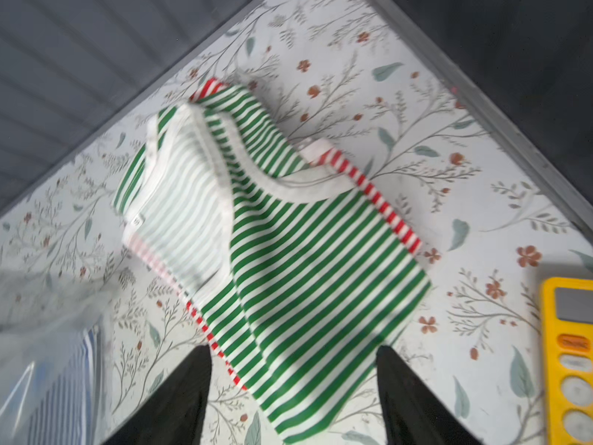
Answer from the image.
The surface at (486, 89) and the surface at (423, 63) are 6.9 cm apart.
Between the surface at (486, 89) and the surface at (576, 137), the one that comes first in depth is the surface at (576, 137).
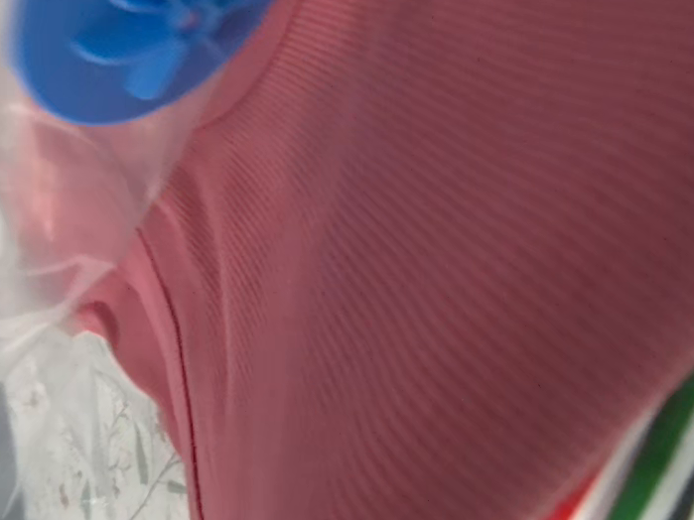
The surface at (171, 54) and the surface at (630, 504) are 11.0 cm apart.
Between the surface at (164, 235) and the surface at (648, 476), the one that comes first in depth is the surface at (648, 476).
